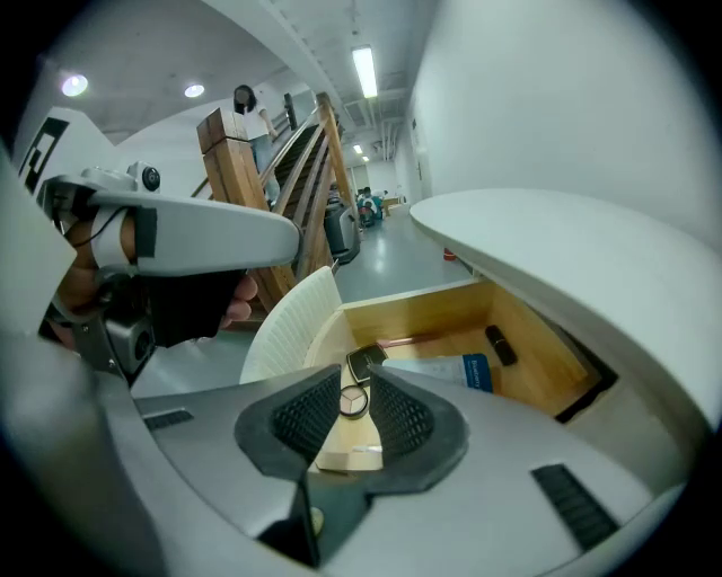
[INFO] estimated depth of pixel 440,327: 11.4 inches.
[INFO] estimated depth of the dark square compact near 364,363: 10.7 inches.
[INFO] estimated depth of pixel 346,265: 89.1 inches.
